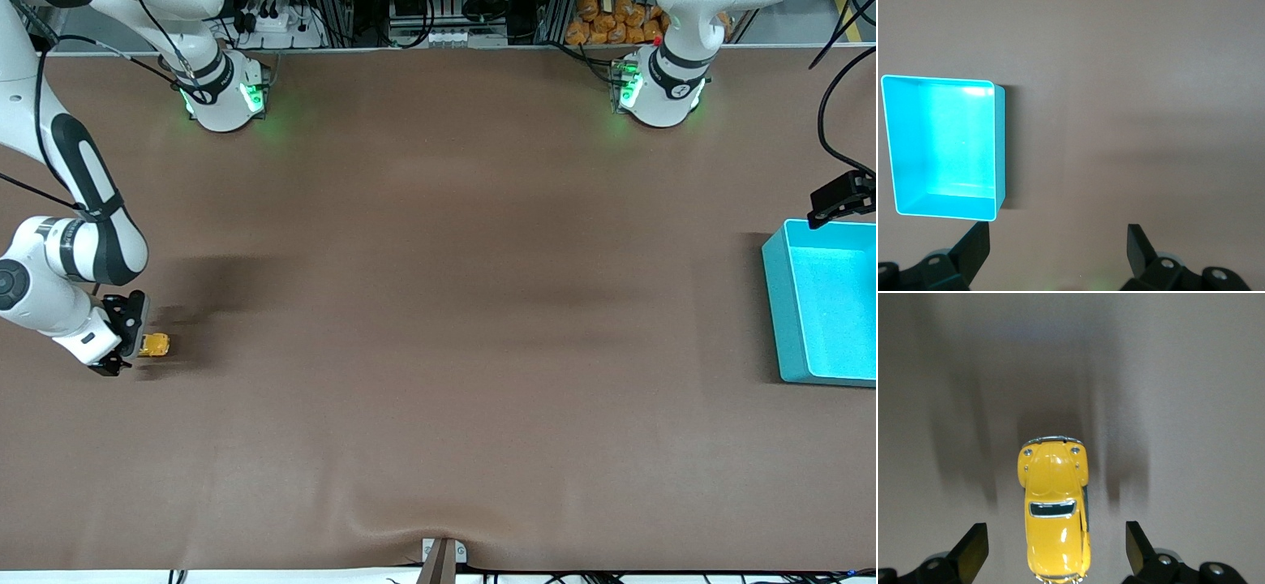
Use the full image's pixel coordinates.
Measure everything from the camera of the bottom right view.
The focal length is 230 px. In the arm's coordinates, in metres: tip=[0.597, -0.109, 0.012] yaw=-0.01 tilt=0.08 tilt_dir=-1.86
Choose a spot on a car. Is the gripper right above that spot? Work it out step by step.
Car: at (1055, 505)
Going straight down, the gripper lands at: (1057, 525)
Gap right in the image: about 0.001 m
Gap up in the image: about 0.026 m
Image right, in the arm's axes = (cos(yaw), sin(yaw)) = (cos(-0.01), sin(-0.01)) = (1.000, -0.010)
Image up, in the arm's axes = (-sin(yaw), cos(yaw)) = (0.010, 1.000)
Move = gap right * image right + gap up * image up = 0.001 * (1.000, -0.010) + 0.026 * (0.010, 1.000) = (0.001, 0.026) m
Target = tip + move = (0.597, -0.109) + (0.001, 0.026) = (0.598, -0.083) m
Distance to move = sqrt(0.001^2 + 0.026^2) = 0.026 m
Lined up (within 0.02 m)? 0.026 >= 0.02, so no
